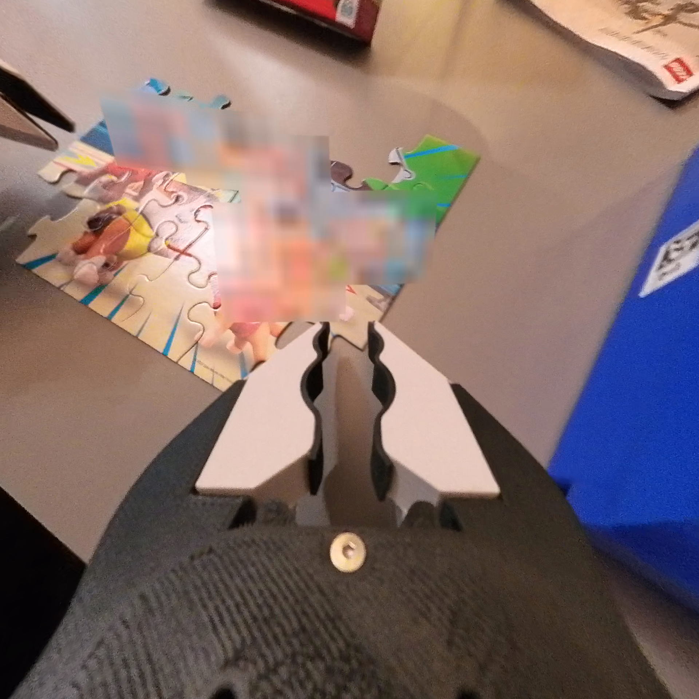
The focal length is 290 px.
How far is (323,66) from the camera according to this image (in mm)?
247

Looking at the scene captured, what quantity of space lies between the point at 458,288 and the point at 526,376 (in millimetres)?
63

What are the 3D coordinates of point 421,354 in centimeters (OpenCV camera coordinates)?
(4.1, 0.3, 16.8)

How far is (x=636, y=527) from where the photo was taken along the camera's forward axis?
0.272ft

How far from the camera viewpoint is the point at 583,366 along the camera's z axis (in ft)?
0.54

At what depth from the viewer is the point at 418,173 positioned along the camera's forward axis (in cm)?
21.0

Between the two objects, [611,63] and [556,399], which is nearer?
[556,399]

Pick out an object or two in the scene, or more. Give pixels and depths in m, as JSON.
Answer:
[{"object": "blue bin", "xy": [643, 378], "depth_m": 0.118}, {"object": "half-assembled cardboard jigsaw", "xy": [151, 295], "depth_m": 0.179}]

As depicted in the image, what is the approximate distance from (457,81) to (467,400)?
0.941ft

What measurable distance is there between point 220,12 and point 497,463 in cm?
42.2

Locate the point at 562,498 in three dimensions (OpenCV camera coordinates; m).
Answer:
(0.045, 0.032, 0.062)

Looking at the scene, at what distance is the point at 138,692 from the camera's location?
3.7cm

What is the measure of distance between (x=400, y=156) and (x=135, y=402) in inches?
9.24

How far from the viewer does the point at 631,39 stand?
0.24 metres

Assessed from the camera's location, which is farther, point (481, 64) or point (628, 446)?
point (481, 64)

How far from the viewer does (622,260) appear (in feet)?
0.61

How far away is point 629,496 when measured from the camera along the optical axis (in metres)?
0.09

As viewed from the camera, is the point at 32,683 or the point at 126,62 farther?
the point at 126,62
